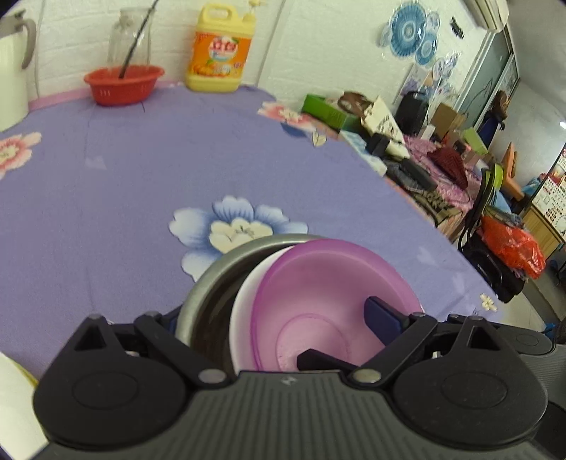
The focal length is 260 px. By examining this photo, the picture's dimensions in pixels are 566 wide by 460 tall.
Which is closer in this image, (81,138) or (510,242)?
(81,138)

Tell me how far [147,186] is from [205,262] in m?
0.128

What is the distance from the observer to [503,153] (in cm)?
212.5

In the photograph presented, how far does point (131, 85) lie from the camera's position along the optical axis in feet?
1.220

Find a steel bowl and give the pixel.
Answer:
(209, 280)

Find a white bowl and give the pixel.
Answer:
(244,308)

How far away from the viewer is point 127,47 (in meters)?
0.345

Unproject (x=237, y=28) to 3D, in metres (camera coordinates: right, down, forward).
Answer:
(-0.126, -0.484, 0.469)

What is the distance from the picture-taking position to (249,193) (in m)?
0.314

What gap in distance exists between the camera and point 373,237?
33.1 centimetres

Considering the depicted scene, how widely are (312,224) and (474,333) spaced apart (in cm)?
24.2

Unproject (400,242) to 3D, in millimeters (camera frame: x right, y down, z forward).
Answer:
(151, 10, 342)

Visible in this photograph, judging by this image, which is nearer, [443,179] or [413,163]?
[413,163]

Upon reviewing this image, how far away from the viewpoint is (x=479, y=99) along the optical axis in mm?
1800

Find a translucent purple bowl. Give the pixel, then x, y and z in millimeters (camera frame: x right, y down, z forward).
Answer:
[329, 294], at (21, 33, 144)

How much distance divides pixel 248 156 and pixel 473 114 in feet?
8.646

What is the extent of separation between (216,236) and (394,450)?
0.781 feet

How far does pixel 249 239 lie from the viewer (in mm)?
261

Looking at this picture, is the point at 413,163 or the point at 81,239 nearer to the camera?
the point at 81,239

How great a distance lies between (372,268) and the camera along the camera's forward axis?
144mm
